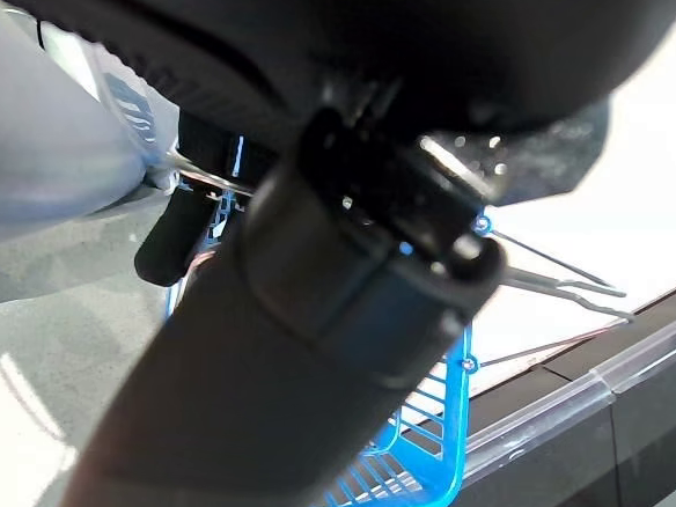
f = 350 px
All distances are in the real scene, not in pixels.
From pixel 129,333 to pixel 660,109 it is 37.9 inches.
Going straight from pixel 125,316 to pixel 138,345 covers 1.6 inches.
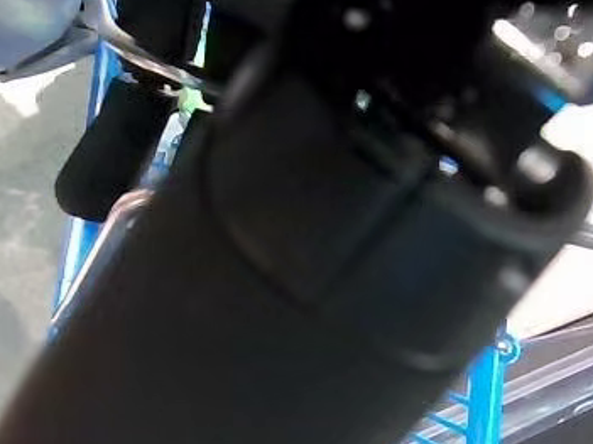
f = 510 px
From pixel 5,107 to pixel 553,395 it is 22.4 inches.
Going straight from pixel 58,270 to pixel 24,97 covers 6.2 inches.
